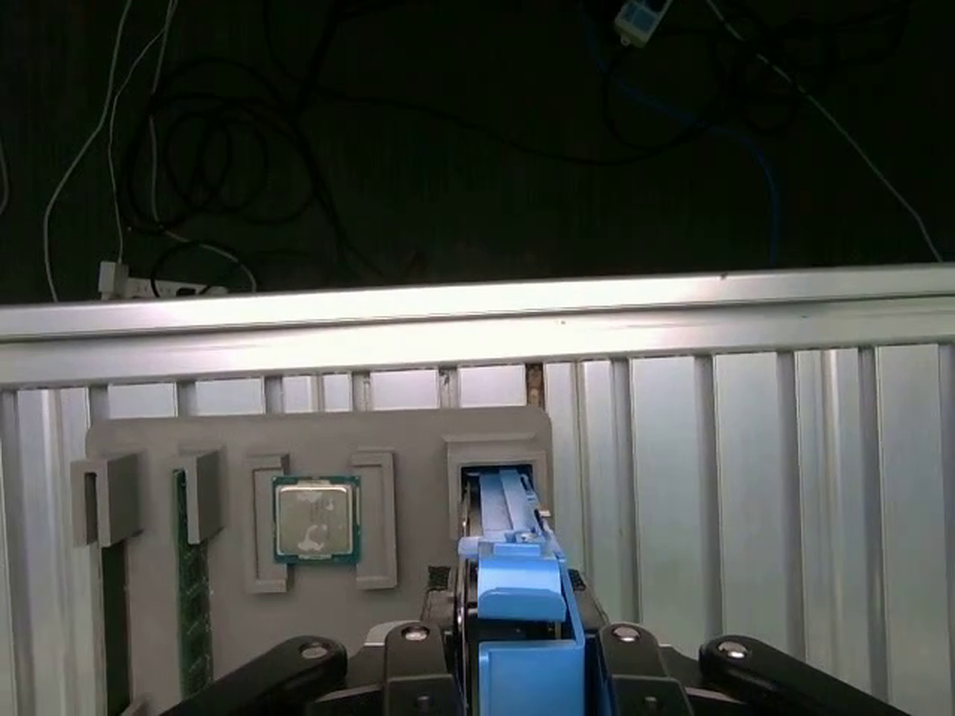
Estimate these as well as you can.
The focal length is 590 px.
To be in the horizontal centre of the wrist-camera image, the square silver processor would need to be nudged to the right.
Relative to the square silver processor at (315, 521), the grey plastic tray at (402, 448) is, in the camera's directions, 0.035 meters right, 0.029 meters up and 0.013 meters forward.
